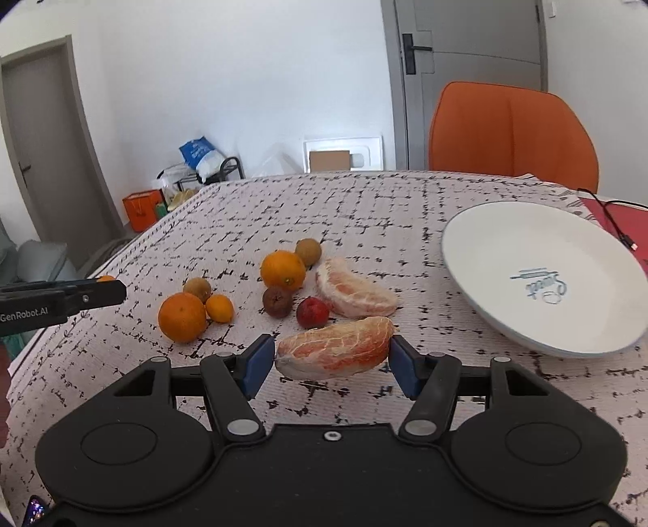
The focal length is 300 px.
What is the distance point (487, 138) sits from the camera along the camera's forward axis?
0.62m

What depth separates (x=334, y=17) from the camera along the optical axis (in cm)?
122.4

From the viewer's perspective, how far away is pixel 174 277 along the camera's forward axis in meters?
0.31

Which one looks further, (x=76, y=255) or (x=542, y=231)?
(x=76, y=255)

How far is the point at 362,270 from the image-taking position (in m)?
0.28

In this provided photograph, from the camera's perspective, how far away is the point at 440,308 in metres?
0.23

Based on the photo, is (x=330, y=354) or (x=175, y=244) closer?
(x=330, y=354)

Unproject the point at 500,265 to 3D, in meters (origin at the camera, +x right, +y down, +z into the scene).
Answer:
(0.156, -0.002, 0.252)

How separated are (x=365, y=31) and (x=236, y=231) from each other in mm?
1511

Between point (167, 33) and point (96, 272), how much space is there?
2072 millimetres

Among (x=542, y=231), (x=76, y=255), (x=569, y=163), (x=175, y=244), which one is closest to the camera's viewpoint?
(x=542, y=231)

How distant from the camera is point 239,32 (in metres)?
1.36

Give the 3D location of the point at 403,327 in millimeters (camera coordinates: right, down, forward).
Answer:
(53, 45, 220)

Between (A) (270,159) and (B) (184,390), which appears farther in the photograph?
(A) (270,159)

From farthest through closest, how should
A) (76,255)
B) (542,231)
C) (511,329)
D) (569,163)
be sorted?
(76,255) > (569,163) > (542,231) > (511,329)

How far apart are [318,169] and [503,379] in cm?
177.8

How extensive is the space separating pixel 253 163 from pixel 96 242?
1709 millimetres

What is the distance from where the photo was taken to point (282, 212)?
16.12 inches

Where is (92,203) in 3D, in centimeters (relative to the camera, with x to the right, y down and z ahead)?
(-215.7, -57.3, 203.1)

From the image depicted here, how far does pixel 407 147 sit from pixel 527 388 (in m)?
1.71

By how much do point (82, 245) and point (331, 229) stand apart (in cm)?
274.4

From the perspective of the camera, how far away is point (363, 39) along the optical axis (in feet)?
4.18

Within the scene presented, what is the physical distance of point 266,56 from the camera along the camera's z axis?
1437 millimetres
